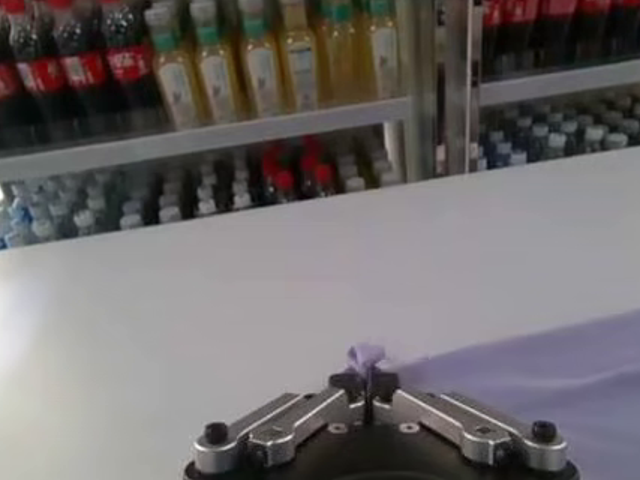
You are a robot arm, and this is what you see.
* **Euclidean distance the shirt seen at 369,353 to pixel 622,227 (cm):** 20.3
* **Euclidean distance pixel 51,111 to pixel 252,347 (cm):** 76.7
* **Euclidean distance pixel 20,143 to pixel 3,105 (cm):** 6.5
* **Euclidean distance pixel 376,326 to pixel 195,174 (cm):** 93.4
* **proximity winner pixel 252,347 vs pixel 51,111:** pixel 252,347
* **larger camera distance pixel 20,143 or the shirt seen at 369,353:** pixel 20,143
